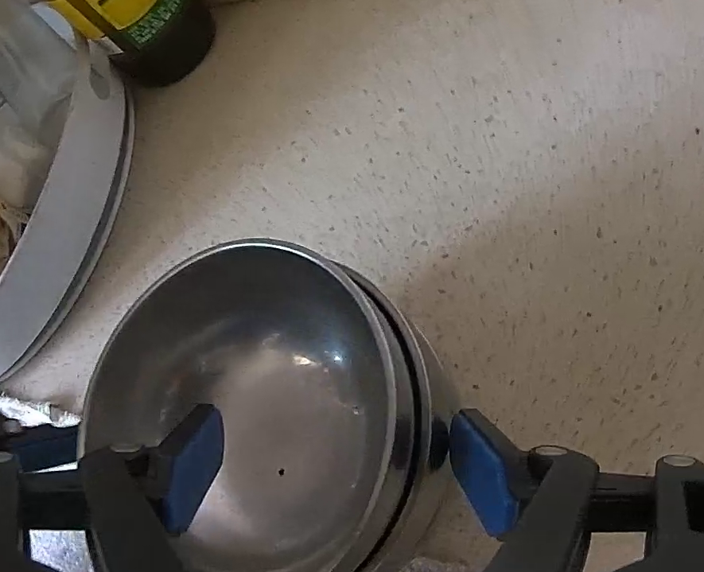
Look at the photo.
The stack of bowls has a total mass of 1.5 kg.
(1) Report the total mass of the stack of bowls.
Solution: The stack of bowls has a total mass of 1.5 kg.
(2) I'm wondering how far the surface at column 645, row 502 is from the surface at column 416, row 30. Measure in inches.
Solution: approximately 10.9 inches
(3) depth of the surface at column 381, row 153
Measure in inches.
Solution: approximately 11.2 inches
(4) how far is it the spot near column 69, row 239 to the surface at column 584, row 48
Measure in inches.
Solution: approximately 11.4 inches
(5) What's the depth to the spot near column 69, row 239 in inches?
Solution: approximately 12.0 inches
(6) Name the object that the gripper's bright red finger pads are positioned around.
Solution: The pads are blue, around stacked bowls.
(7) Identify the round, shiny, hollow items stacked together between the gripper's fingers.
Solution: They are nested bowls.
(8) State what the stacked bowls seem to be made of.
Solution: Shiny metal, likely stainless steel.
